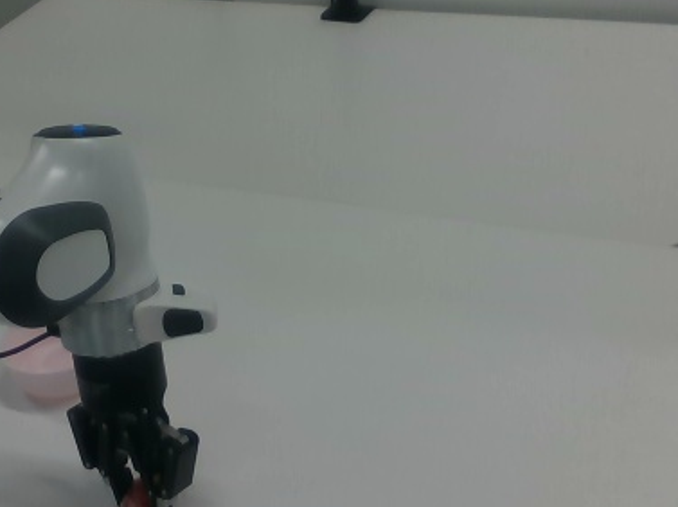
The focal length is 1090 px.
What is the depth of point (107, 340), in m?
0.858
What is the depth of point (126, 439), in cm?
90.7
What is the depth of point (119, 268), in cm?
84.5
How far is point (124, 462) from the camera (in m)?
0.969
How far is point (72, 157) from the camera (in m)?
0.807
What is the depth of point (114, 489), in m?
0.961
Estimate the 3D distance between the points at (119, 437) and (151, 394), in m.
0.052
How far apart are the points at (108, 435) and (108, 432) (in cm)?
0.4
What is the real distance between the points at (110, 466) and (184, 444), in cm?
9.6
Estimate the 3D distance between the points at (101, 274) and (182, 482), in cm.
21.8
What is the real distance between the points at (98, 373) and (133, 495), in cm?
15.9
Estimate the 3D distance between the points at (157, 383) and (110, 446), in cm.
8.1
